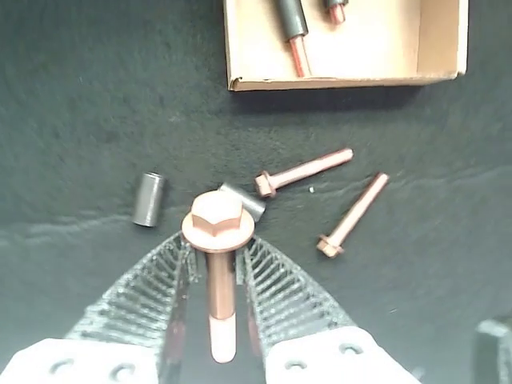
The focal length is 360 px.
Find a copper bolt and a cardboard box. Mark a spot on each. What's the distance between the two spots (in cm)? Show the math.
Copper bolt: at (330, 244), depth ≈ 25.1 cm
Cardboard box: at (392, 42), depth ≈ 24.8 cm
Offset in the image plane ≈ 14.4 cm
Depth offset = 25.1 - 24.8 = 0.3 cm
Total distance = √(offset in the image plane² + depth offset²) = √(14.4² + 0.3²) = 14.4 cm
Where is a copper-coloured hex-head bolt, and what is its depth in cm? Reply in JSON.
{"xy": [218, 227], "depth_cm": 11.3}
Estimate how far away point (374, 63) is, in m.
0.25
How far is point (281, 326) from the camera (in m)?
0.09
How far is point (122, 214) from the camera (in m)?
0.24
